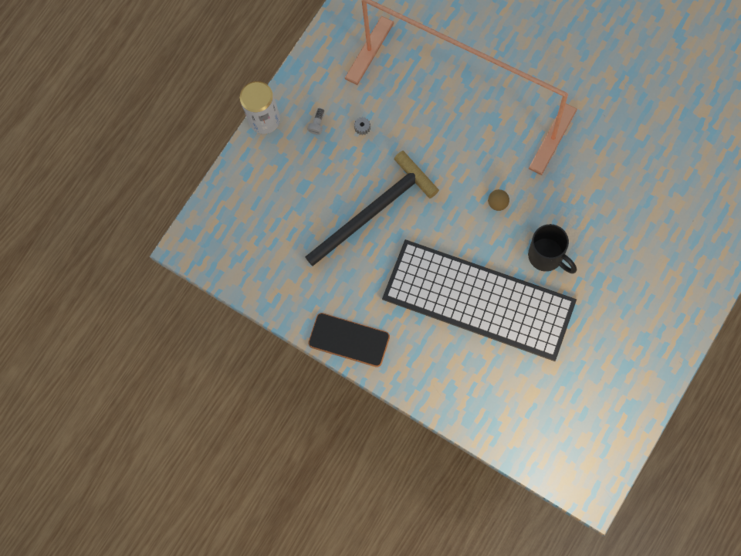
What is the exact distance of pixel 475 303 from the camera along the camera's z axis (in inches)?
86.10

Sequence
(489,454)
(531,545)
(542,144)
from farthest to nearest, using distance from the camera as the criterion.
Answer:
(531,545), (542,144), (489,454)

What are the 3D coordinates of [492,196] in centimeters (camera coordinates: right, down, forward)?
(24.3, -16.1, 221.9)

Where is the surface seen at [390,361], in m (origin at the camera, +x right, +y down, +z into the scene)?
(0.038, 0.162, 2.184)

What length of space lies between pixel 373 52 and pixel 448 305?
22.31 inches

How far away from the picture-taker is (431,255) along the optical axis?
2.22 m

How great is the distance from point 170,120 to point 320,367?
0.85m

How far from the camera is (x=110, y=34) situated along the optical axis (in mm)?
3299

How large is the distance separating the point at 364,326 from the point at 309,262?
173mm

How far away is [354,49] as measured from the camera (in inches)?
92.82

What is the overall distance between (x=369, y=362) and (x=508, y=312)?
0.944ft

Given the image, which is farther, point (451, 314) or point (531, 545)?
point (531, 545)

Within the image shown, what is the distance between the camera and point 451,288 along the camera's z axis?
86.63 inches

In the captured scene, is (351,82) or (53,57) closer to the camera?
(351,82)

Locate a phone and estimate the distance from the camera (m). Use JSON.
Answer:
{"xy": [349, 340], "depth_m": 2.190}

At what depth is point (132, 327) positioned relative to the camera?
120.76 inches

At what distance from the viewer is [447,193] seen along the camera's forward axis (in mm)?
2266

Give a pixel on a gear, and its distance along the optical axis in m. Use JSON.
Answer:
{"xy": [362, 123], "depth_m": 2.300}

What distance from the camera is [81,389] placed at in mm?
3030
